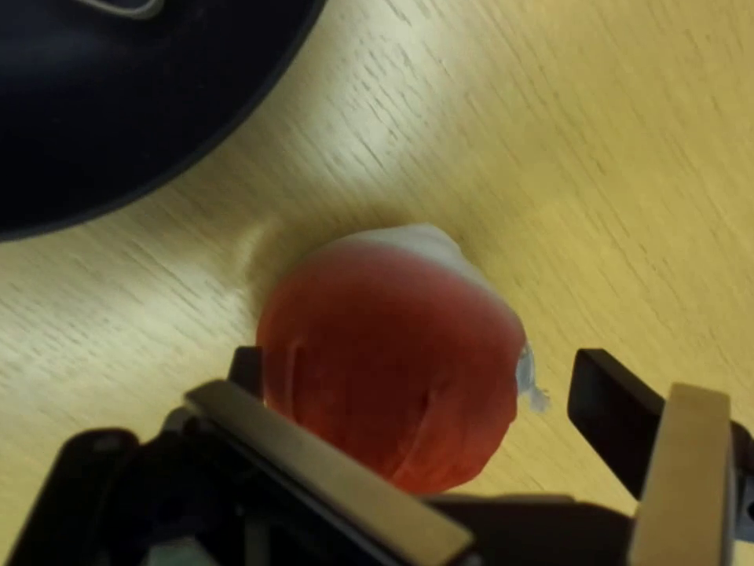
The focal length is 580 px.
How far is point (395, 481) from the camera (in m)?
0.144
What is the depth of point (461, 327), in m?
0.146
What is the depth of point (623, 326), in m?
0.233
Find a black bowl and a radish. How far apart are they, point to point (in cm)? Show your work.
Black bowl: pixel (1, 141), depth ≈ 14.6 cm
Radish: pixel (386, 330), depth ≈ 14.5 cm
Difference across the image ≈ 10.8 cm
Depth difference = 14.6 − 14.5 = 0.1 cm
Distance = √(difference across the image² + depth difference²) = √(10.8² + 0.1²) = 10.8 cm
